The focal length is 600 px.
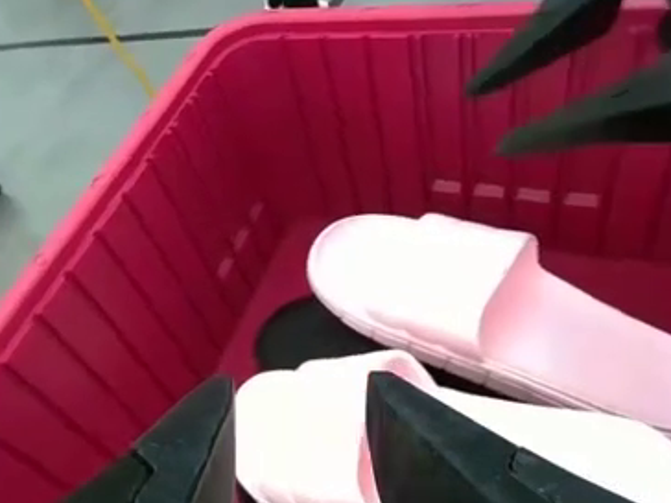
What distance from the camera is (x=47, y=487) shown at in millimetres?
327

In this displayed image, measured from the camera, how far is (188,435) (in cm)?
7.4

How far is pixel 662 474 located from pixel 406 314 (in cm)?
15.2

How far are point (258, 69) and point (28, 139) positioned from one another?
2915 mm

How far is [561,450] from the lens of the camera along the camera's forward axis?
294 millimetres

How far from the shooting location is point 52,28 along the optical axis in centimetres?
375.2

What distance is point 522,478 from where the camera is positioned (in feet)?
0.225

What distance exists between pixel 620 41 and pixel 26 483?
16.43 inches

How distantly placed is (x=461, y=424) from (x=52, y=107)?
11.188 feet

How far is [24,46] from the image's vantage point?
3703mm

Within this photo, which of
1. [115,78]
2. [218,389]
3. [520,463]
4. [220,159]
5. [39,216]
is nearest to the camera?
[520,463]

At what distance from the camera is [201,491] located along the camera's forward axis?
69 millimetres

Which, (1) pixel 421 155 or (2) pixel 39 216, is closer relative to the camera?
(1) pixel 421 155

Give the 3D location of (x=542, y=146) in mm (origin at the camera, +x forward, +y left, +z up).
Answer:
(256, -81, 41)

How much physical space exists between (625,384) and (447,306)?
110 millimetres

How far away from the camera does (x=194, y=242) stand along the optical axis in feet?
1.423

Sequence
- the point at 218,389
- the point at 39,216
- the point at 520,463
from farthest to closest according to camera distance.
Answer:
the point at 39,216, the point at 218,389, the point at 520,463

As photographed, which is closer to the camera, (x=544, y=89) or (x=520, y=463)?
(x=520, y=463)

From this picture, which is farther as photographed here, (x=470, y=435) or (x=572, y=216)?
(x=572, y=216)

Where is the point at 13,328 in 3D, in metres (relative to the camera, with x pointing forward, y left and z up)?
(0.292, 0.170, -0.041)

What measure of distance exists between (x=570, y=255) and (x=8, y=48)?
4234 millimetres

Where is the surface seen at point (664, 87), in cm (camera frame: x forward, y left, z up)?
(24.0, -11.7, 5.9)

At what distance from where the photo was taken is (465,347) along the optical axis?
361 mm
